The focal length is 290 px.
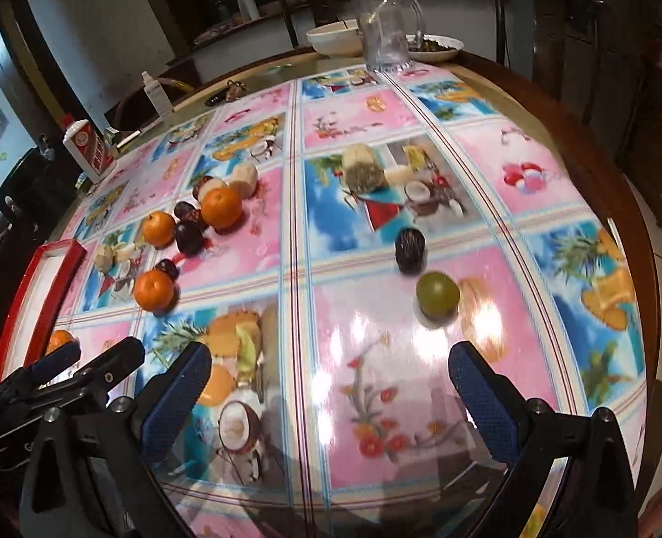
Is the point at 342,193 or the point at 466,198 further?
the point at 342,193

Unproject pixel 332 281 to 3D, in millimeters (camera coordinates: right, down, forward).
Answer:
(1, 8, 184)

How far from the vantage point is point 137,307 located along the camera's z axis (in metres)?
0.216

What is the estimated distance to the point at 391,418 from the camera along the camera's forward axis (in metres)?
0.130

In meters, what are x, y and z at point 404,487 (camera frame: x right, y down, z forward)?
(0.036, 0.108, 0.107)

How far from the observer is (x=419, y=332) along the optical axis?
0.152 meters

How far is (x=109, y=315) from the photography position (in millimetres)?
221

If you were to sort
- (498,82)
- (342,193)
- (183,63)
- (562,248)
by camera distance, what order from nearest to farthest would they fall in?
(562,248)
(342,193)
(498,82)
(183,63)

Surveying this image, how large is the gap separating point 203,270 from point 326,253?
10.5cm

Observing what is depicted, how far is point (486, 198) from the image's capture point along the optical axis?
19.0cm

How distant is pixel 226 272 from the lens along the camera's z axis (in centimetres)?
21.1

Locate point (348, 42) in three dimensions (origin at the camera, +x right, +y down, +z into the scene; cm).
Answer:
(4.0, -50.5, 49.0)

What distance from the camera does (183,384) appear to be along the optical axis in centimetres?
8.2

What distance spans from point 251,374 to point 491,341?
0.141 m

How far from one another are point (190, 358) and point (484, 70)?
1.976 ft

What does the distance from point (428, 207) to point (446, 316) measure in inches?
3.39

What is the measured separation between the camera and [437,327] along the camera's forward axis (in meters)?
0.151

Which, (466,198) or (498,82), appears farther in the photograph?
(498,82)

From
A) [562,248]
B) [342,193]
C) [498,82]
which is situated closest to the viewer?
[562,248]

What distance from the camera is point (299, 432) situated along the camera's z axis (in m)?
0.135

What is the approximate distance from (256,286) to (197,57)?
5.466 ft

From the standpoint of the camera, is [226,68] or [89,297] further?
[226,68]

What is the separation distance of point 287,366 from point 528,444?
0.133m
